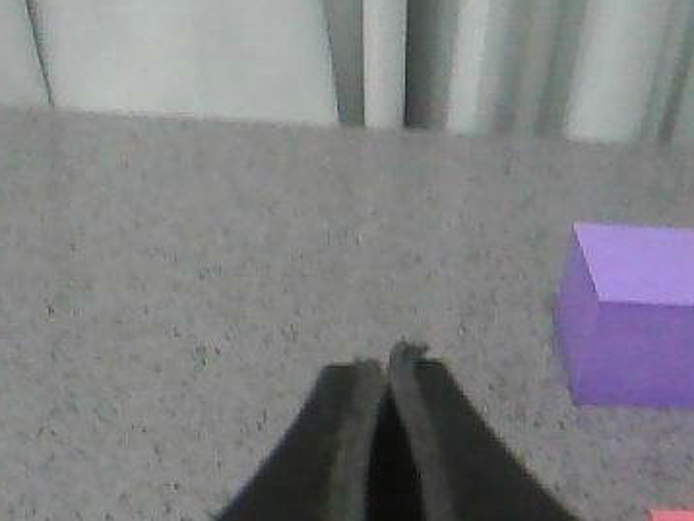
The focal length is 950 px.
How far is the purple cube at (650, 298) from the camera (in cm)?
43.2
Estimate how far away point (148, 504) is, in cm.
36.5
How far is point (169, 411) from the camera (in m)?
0.407
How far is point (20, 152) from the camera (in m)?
0.590
